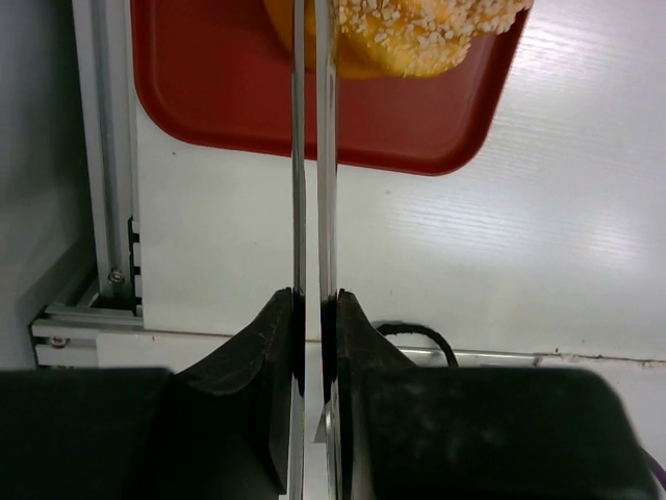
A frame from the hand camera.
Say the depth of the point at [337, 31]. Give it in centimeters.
16.3 centimeters
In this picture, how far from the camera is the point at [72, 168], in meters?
0.346 meters
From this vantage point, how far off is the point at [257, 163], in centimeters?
27.3 centimeters
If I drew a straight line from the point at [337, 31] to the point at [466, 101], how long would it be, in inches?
5.4 inches
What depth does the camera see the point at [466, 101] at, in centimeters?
26.8 centimeters
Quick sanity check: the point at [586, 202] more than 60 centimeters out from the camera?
No
